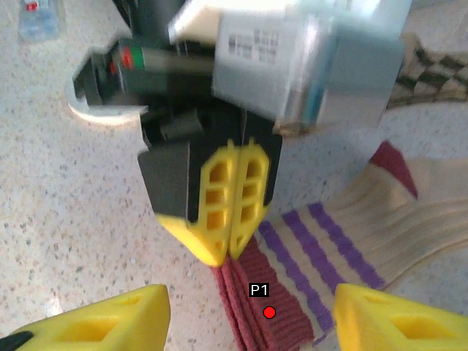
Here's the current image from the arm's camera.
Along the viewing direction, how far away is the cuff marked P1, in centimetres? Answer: Depth: 16 centimetres.
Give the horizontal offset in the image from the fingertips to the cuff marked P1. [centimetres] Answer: Around 1 centimetre right.
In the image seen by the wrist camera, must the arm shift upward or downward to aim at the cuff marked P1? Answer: Down, as the camera sees it.
